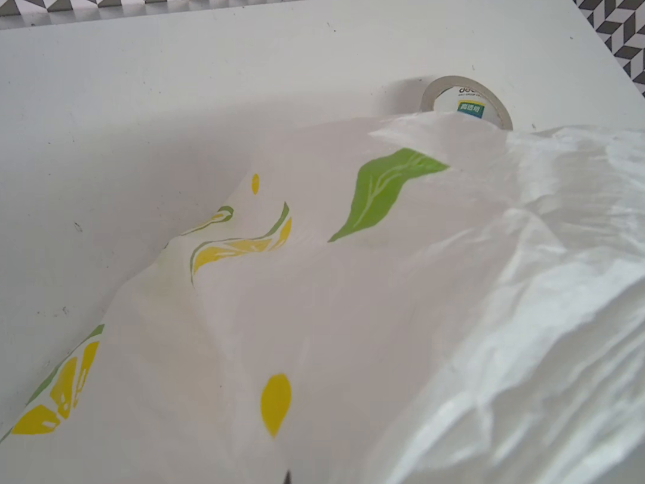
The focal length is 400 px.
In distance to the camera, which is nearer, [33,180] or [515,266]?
[515,266]

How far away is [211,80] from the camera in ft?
1.404

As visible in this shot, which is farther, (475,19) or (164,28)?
(475,19)

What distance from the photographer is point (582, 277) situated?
2.59 inches

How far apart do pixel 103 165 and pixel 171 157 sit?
0.201 feet

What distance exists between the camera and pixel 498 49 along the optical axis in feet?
1.909

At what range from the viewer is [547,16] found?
0.644 meters

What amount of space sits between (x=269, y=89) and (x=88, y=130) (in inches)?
7.45

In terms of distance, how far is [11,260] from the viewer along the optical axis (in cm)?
30.1

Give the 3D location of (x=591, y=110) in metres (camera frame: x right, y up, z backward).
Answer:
(0.362, 0.167, -0.579)

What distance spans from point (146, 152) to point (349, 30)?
11.73 inches

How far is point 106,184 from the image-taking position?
1.143 ft

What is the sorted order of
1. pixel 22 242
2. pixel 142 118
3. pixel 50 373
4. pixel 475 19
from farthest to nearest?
pixel 475 19, pixel 142 118, pixel 22 242, pixel 50 373

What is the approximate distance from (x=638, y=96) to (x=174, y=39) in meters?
0.638

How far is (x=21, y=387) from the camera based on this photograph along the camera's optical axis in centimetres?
27.1

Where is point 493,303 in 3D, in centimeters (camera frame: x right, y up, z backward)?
(2.5, -0.8, -6.0)

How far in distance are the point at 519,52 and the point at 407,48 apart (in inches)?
7.00

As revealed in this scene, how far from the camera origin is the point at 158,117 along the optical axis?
391 mm

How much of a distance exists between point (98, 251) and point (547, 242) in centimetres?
34.0

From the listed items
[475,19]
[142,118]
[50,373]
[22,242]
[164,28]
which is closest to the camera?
[50,373]

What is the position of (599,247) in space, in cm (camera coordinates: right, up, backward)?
(4.8, -0.1, -7.4)

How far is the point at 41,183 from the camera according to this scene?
0.333m
